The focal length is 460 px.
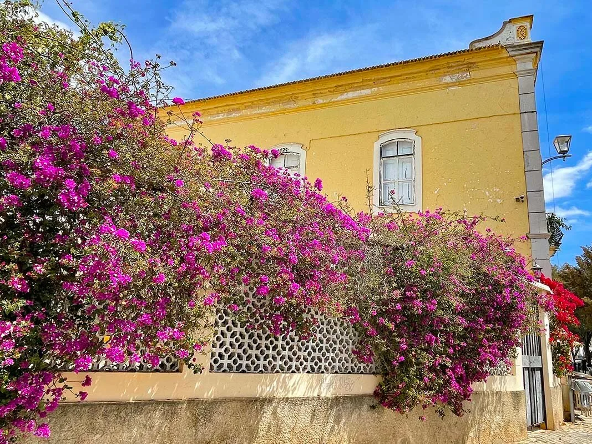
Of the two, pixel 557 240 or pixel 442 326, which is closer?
pixel 442 326

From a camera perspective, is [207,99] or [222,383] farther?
[207,99]

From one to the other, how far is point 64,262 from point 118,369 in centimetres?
109

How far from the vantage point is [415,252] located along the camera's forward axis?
5758mm

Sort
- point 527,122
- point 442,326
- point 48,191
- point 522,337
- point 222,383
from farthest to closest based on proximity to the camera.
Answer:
point 527,122 → point 522,337 → point 442,326 → point 222,383 → point 48,191

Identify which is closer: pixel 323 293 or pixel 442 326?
pixel 323 293

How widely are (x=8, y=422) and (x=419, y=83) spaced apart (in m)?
10.6

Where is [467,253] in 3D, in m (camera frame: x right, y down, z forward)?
(2.51, 0.46, 6.61)

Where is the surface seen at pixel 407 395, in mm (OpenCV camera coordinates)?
(1282, 1992, 5220)

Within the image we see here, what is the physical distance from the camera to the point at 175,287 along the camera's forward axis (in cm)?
302

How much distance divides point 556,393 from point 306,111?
28.6ft

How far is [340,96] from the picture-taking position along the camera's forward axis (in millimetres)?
11728

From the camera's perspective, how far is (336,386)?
4875 millimetres

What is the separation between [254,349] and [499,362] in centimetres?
448

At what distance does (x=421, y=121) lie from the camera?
427 inches

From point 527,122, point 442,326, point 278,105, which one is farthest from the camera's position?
point 278,105

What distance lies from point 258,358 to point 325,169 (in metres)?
7.69

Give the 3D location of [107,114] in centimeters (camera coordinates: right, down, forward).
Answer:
(-121, -70, 297)

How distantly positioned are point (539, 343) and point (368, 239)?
593 centimetres

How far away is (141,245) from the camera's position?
2.72 m

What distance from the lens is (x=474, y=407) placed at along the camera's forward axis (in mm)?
6730

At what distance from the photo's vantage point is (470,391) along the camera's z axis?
6014 millimetres

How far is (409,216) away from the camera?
7.46 metres
